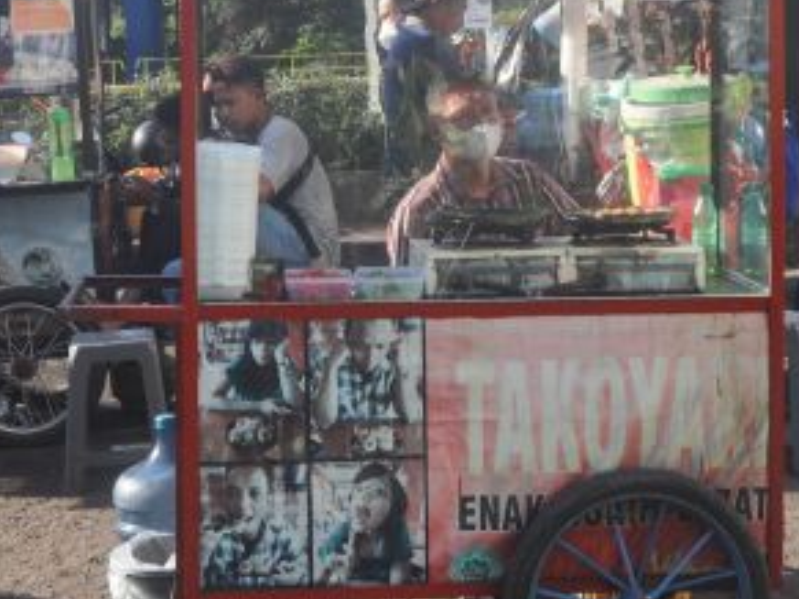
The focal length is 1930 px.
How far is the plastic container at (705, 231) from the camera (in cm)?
571.9
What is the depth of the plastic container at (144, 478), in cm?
559.8
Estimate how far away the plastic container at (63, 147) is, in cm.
911.7
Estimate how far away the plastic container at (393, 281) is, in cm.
507.4
